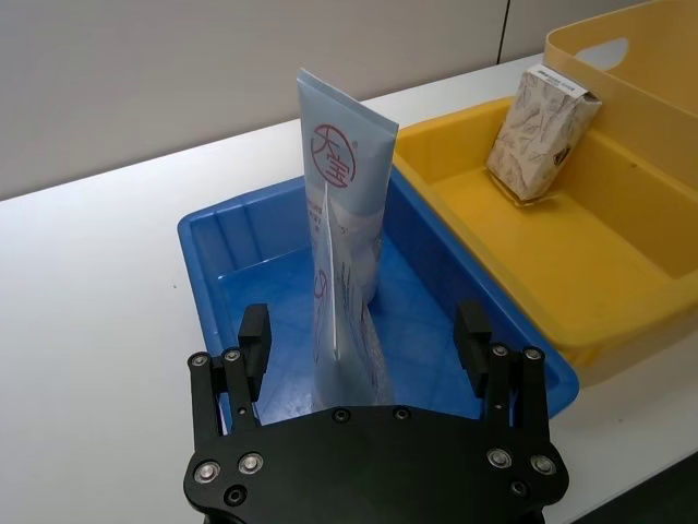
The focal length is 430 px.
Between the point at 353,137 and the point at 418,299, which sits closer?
the point at 353,137

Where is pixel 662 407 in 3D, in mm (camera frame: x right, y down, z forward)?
(206, 95, 279)

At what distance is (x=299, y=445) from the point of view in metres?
0.109

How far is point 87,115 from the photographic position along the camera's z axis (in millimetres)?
447

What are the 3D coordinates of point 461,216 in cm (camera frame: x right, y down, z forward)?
(11.1, -4.5, 42.1)

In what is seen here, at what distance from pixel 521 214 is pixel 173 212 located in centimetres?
34.9

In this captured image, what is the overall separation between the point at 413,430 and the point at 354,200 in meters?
0.179

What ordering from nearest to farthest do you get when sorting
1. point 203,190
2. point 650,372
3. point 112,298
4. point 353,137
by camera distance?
point 353,137 < point 650,372 < point 112,298 < point 203,190

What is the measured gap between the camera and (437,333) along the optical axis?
336mm

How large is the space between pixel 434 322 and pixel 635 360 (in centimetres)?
14.3

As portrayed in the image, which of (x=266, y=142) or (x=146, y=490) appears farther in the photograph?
(x=266, y=142)

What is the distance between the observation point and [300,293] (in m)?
0.374

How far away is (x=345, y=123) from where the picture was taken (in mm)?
243

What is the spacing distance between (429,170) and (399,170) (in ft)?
0.277

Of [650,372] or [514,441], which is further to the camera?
[650,372]

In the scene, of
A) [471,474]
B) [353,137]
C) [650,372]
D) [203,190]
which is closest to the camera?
[471,474]

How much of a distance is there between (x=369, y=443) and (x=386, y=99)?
57.2cm

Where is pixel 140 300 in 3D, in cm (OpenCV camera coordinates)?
(-17.9, 3.3, 36.9)

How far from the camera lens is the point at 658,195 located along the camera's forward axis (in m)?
0.339

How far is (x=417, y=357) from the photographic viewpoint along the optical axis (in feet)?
1.061

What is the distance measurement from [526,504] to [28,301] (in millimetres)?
414

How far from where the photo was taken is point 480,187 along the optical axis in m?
0.448

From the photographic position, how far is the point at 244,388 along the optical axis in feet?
0.467
